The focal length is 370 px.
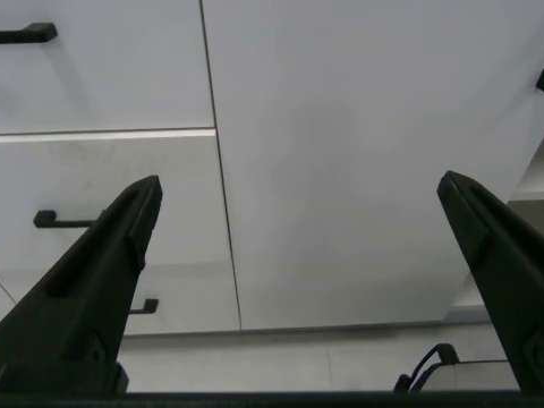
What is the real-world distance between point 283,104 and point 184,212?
0.195 metres

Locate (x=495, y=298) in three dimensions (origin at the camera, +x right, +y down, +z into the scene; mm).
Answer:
(61, 26, 100)

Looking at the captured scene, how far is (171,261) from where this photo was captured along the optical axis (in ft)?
1.815

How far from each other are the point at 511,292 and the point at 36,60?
0.435 m

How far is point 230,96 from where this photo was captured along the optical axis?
0.397m

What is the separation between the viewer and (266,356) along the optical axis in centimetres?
76.3

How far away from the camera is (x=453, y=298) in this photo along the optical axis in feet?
2.196

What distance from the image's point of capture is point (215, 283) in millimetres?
602

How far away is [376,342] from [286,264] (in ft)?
1.149

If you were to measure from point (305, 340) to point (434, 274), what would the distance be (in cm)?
31.6

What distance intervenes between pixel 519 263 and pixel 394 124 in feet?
1.198

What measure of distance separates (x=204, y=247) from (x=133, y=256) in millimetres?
439

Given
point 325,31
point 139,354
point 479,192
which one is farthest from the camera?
point 139,354

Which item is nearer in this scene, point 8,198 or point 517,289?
point 517,289

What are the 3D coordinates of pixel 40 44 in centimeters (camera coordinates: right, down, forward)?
(-22.4, -15.4, 35.8)

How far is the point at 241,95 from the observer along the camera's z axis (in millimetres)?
397

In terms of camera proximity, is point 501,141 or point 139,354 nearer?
point 501,141

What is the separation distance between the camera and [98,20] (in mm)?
346

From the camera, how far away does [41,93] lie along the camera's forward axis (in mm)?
389

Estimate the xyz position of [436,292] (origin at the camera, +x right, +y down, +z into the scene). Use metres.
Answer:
(0.294, 0.159, 0.654)

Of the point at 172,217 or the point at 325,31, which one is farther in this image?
the point at 172,217

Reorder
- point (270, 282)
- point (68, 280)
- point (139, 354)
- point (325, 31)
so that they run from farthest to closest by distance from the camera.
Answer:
point (139, 354) > point (270, 282) > point (325, 31) > point (68, 280)

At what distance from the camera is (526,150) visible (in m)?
0.460
